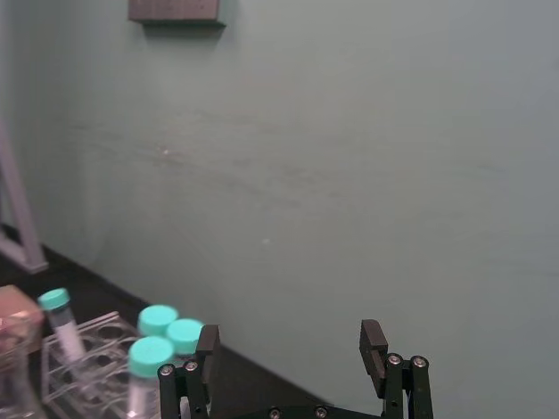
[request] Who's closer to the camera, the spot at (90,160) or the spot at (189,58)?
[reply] The spot at (189,58)
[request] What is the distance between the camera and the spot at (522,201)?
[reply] 0.503 metres
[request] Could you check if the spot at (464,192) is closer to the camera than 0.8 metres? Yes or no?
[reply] Yes
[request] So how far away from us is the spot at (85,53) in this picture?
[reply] 0.939 metres
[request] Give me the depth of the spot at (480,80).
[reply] 0.510 metres
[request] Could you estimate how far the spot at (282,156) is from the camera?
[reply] 0.694 metres
